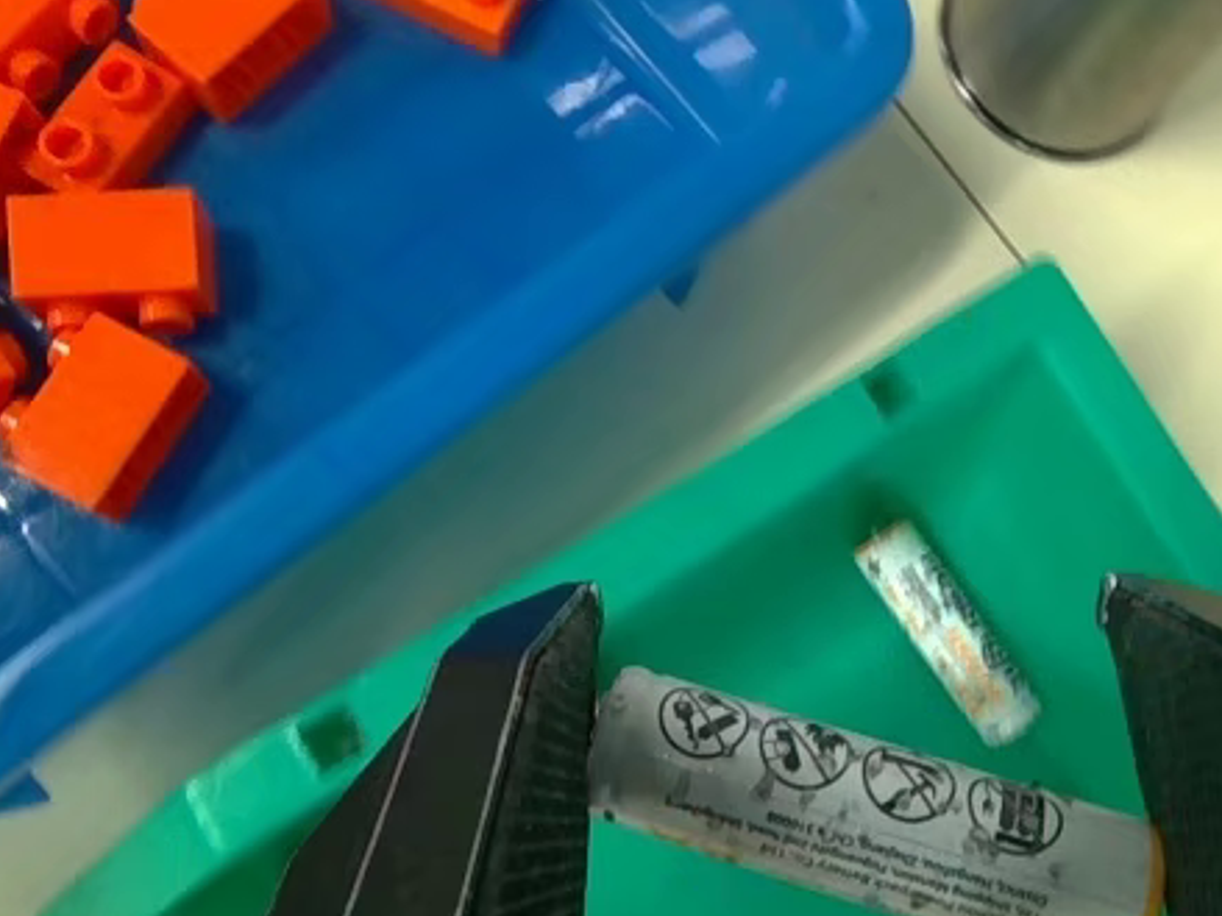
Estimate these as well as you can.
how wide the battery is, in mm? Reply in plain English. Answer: It's about 14mm across.
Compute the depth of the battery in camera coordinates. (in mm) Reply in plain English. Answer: About 96mm from the camera.
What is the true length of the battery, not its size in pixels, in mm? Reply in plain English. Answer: Looks like 51mm.
